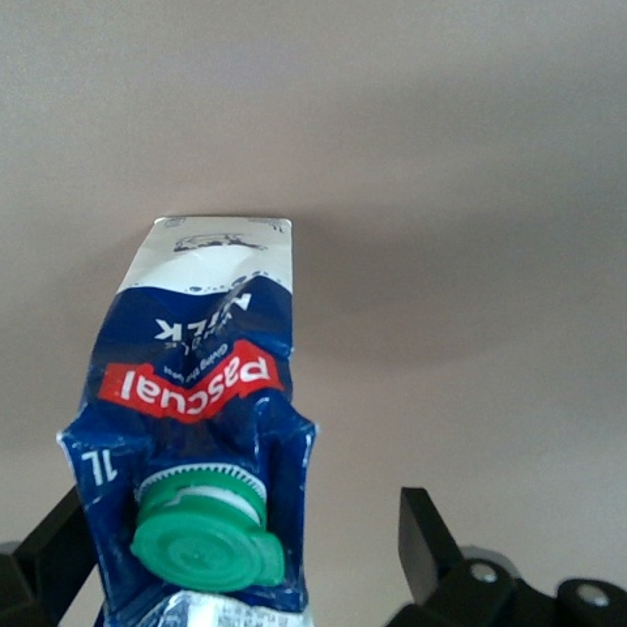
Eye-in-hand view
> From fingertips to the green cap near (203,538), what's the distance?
About 2.2 inches.
